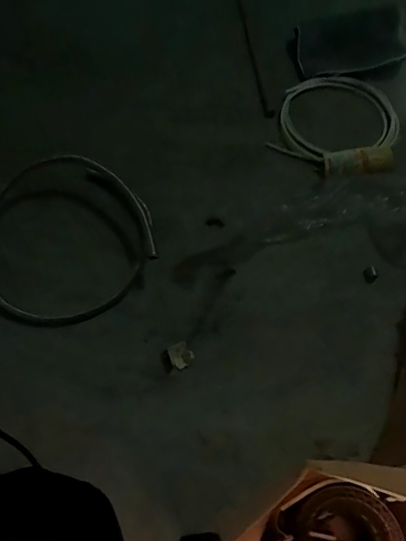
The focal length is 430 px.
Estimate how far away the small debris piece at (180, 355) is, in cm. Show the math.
Opposite edges: (175, 343), (186, 367)
Physical size: about 4.1 cm
Size in the image = sqrt((186 - 175)^2 + (367 - 343)^2) = 26 px
Depth = focal length * physical size / size in the image = 430 * 4.1 / 26 = 67.8 cm
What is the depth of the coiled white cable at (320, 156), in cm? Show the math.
Opposite edges: (266, 144), (394, 144)
Physical size: about 28.0 cm
Size in the image = 394 - 266 = 128 px
Depth = focal length * physical size / size in the image = 430 * 28.0 / 128 = 94.1 cm
